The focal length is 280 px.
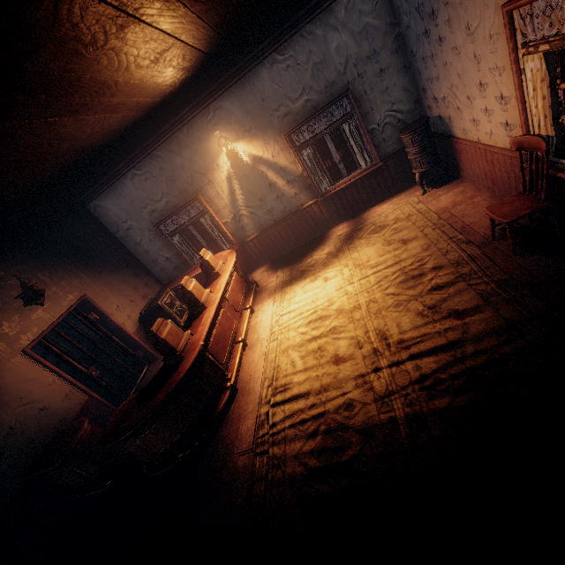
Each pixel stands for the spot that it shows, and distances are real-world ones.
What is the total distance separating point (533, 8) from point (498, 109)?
1314 mm

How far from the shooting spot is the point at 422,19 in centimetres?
425

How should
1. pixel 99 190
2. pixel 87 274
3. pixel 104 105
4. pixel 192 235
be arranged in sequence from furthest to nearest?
pixel 192 235 > pixel 99 190 > pixel 87 274 > pixel 104 105

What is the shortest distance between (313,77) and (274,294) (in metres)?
4.43

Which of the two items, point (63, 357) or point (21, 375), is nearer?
point (21, 375)

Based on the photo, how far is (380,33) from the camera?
5.18 metres

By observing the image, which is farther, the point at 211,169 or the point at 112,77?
the point at 211,169

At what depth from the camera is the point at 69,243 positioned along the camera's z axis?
6.40 m

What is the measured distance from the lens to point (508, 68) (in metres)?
3.09

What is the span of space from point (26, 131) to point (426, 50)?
18.4 feet

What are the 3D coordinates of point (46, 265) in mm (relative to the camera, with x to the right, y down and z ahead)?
(-4803, -350, 5746)

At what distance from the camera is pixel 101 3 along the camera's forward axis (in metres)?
1.80

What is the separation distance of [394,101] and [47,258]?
7.79 m

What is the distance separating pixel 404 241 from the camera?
16.3 feet

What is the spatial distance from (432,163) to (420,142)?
18.9 inches

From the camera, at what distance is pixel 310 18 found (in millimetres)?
5047

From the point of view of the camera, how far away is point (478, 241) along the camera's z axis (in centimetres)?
405

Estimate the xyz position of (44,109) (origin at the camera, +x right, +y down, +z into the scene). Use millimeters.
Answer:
(-2058, -1500, 2443)

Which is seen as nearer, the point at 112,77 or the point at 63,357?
the point at 112,77

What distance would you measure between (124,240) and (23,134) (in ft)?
18.1

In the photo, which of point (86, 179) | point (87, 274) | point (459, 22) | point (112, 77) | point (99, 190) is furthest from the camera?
point (99, 190)

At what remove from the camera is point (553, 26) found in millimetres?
2324

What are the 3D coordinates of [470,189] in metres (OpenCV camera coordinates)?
(3.41, -1.69, 5.12)
